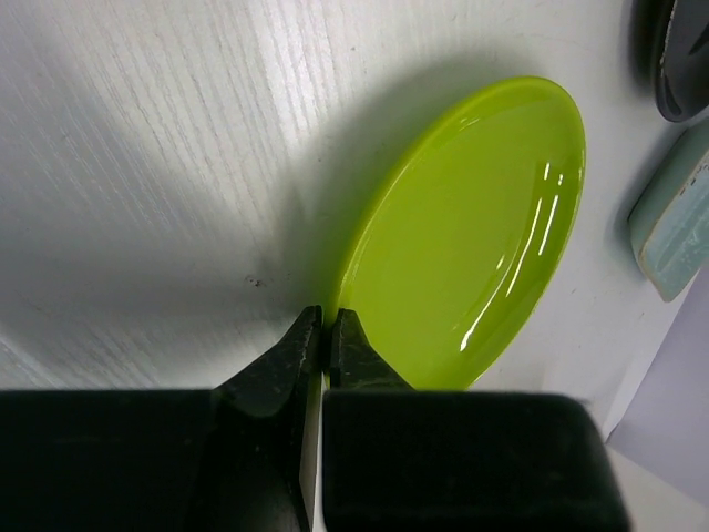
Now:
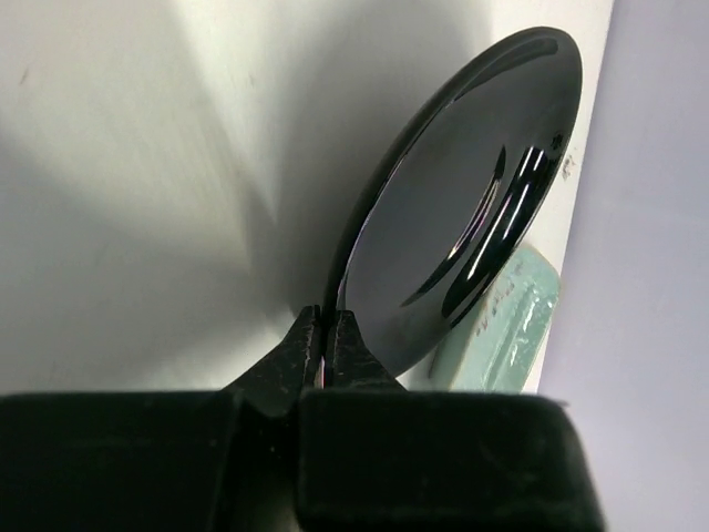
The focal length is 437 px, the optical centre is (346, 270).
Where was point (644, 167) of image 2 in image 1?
out of view
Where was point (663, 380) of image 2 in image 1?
out of view
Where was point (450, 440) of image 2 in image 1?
on the gripper
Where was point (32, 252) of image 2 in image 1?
out of view
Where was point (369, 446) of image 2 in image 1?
on the gripper
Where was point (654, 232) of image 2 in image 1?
out of view
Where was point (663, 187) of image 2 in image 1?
out of view
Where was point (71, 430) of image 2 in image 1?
on the gripper
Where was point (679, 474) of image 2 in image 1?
out of view
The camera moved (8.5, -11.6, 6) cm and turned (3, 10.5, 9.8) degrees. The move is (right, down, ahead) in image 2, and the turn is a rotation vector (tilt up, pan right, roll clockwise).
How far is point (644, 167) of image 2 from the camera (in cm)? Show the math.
Same point in image 1: out of view, so can't triangulate
Depth by eye ≈ 41.3 cm
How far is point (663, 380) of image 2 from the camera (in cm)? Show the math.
Same point in image 1: out of view, so can't triangulate
Depth by eye ≈ 55.6 cm
